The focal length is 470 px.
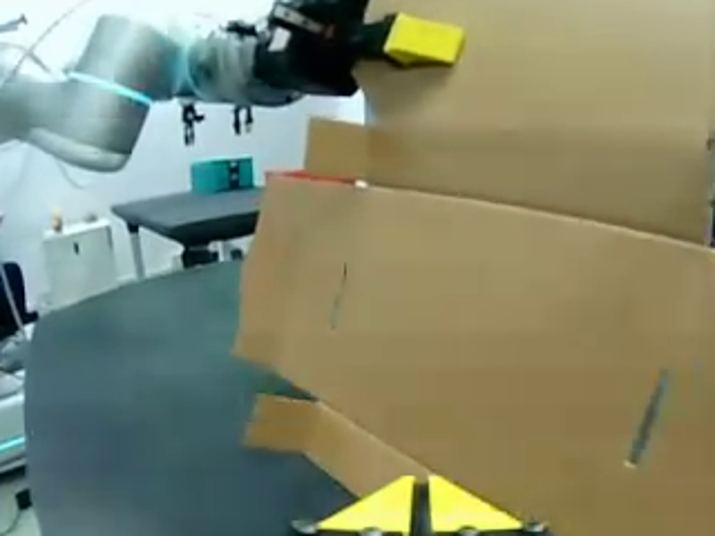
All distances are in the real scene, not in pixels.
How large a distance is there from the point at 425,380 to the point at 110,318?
0.50 m

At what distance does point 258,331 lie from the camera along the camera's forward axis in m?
0.33

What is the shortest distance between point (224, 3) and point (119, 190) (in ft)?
5.03

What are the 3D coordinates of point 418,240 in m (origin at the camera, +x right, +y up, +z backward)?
(0.032, 0.014, -0.240)

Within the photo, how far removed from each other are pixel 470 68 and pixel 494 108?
31 mm

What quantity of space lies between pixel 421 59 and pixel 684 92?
0.477 feet

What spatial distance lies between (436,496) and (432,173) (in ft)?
0.63

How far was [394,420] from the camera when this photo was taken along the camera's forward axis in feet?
0.80

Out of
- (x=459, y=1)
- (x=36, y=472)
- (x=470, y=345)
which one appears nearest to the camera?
(x=470, y=345)

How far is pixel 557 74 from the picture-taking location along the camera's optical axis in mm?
195

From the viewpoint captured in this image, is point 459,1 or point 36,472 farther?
point 36,472

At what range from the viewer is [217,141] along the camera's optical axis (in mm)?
3214

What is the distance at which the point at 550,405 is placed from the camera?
181mm

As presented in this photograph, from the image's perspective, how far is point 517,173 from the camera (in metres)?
0.22

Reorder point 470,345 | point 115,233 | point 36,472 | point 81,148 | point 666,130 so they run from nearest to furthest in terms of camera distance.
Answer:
point 666,130
point 470,345
point 36,472
point 81,148
point 115,233

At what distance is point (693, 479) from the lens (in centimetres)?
12.7

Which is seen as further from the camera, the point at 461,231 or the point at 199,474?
the point at 199,474

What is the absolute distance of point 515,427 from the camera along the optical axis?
19.3cm

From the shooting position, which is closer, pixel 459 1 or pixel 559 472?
pixel 559 472

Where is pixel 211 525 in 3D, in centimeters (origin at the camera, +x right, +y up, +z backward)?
(-8.8, -14.4, -22.9)

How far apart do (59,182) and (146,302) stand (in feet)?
8.67

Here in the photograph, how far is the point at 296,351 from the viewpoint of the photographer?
0.30 meters

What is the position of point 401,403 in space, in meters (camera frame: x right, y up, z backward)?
(0.022, -0.072, -0.241)
